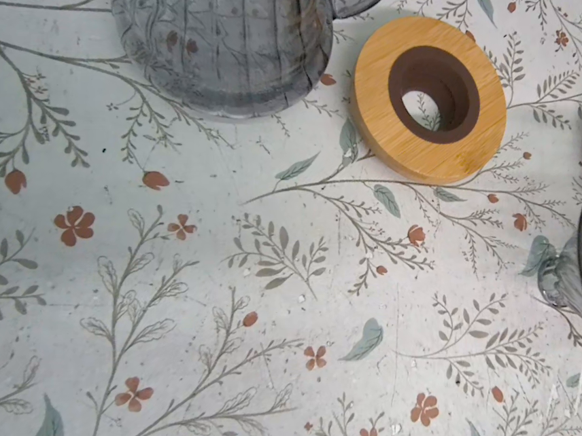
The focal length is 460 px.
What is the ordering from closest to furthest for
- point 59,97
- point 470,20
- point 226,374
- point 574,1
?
point 226,374 → point 59,97 → point 470,20 → point 574,1

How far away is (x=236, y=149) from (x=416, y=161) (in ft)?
0.33

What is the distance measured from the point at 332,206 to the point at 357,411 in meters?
0.11

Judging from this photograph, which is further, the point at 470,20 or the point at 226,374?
the point at 470,20

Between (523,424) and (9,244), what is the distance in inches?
11.05

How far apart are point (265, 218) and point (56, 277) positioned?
3.77 inches

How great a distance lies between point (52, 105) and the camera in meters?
0.26

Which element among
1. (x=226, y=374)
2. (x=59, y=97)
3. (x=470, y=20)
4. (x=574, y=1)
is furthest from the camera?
(x=574, y=1)

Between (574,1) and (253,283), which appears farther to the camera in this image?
(574,1)

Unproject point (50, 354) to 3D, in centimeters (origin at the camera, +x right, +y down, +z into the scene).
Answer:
(-10.1, 5.6, 23.8)

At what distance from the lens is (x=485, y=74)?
27.1cm

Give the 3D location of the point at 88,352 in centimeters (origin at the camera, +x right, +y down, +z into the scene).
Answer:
(-8.6, 5.7, 23.9)

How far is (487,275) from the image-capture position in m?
0.27

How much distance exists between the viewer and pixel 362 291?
0.852ft

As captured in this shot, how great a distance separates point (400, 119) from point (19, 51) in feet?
0.63

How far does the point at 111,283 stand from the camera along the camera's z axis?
0.810 ft

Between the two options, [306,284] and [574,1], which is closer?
[306,284]

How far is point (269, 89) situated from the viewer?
0.801 ft

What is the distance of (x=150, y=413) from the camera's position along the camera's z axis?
0.24 metres

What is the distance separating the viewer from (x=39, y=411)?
0.23m

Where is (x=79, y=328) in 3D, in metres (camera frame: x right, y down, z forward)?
(-0.091, 0.047, 0.241)

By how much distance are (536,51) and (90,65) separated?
0.29 metres

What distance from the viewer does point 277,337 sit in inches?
9.82
